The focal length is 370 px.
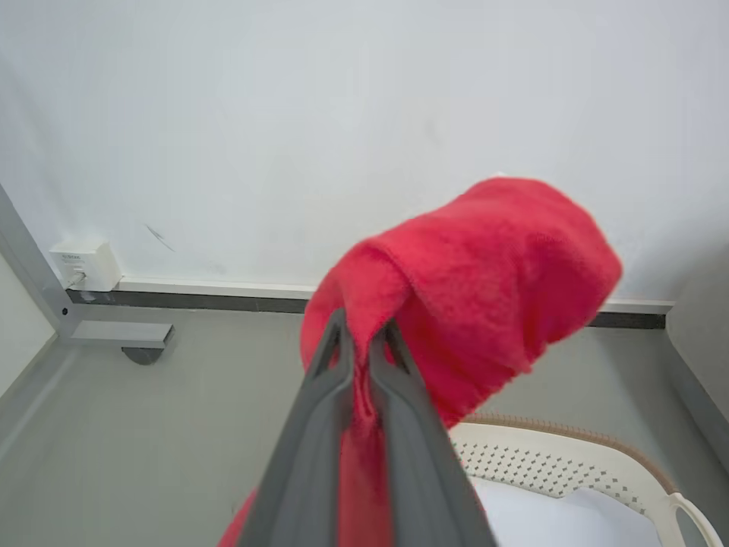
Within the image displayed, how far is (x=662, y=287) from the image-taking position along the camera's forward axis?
2.322ft

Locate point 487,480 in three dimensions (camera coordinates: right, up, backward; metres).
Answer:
(0.163, -0.275, -0.482)

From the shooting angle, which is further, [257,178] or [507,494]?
[257,178]

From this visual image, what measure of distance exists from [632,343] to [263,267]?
29.00 inches

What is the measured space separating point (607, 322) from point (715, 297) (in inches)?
9.35

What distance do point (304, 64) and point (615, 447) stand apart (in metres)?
0.603

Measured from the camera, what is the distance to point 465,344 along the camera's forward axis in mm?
96

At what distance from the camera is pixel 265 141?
0.563 meters

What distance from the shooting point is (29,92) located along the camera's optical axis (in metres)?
0.522

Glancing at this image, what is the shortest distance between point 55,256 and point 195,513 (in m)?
0.524

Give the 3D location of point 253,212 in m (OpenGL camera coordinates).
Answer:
(-0.190, 0.104, -0.635)

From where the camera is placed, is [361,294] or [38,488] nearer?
[361,294]

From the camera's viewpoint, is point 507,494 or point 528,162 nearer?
point 507,494

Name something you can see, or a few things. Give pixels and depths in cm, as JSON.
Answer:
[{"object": "dark-edged baseboard", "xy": [209, 300], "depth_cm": 75.0}, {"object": "plain red garment", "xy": [474, 257], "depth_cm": 8.7}, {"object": "grey floor", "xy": [170, 441], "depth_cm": 54.5}, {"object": "grey metal leg", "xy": [3, 228], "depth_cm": 48.3}, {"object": "laundry basket", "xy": [553, 465], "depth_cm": 44.9}, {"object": "flat white cloth", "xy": [550, 520], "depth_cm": 44.5}]

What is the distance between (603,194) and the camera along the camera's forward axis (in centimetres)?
59.9

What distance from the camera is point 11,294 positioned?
512mm

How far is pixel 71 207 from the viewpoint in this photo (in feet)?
2.090

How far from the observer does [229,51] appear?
49.2 cm
